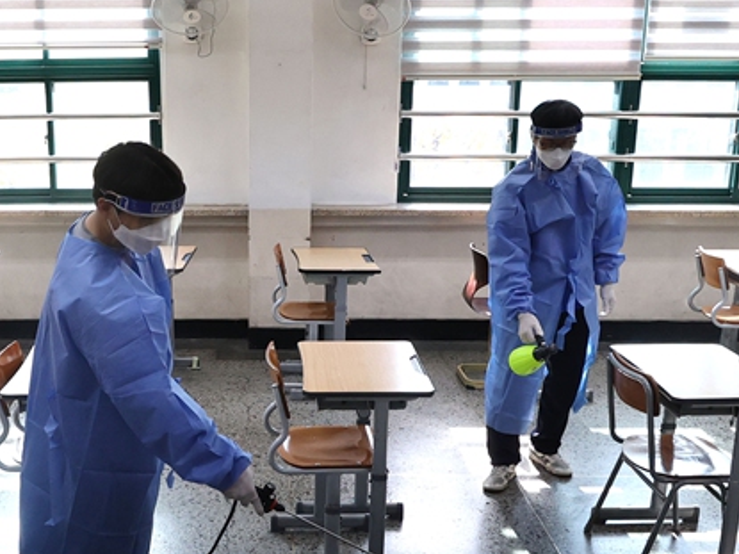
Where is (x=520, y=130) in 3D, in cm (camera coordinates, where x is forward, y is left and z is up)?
(743, -94, 91)

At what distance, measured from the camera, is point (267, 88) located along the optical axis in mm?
6791

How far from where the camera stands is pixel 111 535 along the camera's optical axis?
109 inches

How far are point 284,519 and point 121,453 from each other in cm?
168

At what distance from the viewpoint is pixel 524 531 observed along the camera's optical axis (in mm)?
4328

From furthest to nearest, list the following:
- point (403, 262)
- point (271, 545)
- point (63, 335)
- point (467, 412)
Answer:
point (403, 262), point (467, 412), point (271, 545), point (63, 335)

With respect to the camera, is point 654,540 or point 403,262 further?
point 403,262

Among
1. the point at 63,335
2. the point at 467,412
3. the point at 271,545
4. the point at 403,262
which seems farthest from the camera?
the point at 403,262

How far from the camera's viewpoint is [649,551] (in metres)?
3.97

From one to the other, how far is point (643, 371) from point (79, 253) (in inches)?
83.6

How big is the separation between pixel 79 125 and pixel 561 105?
12.4 ft

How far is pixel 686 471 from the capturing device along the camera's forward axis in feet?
13.3

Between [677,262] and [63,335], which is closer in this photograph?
[63,335]

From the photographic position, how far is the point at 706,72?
7.42 m

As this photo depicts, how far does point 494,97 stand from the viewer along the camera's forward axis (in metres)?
7.40

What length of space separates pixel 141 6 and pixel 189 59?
0.43 m

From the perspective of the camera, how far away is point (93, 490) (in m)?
2.72

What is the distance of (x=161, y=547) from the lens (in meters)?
4.04

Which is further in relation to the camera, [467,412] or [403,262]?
[403,262]

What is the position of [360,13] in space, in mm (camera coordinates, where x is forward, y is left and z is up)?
(6704, 82, 1515)

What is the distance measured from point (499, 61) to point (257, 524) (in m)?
3.89

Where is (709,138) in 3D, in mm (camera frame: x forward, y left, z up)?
(7559, -2147, 854)

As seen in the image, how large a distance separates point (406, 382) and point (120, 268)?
128cm
